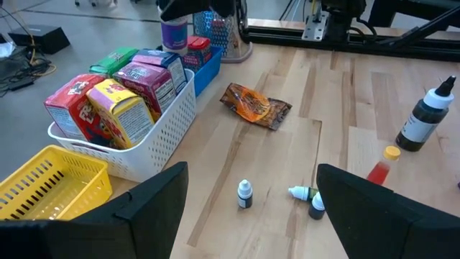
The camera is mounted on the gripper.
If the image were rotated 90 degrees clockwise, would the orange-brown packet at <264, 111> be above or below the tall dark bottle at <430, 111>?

above

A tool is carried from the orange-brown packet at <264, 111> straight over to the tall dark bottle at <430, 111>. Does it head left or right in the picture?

right

